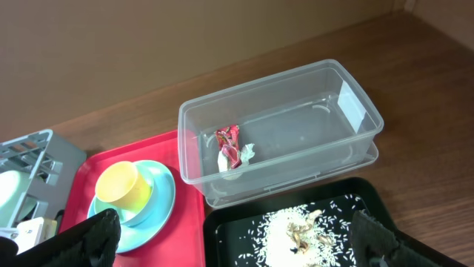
[request] What's the approach distance from the fingertips to the yellow cup? Tell me briefly.
[reply] Roughly 25.8 cm.
[request] How far do the fingertips need to slide left or right to match up with the yellow cup? Tell me briefly.
[reply] About 19.2 cm to the left, I think.
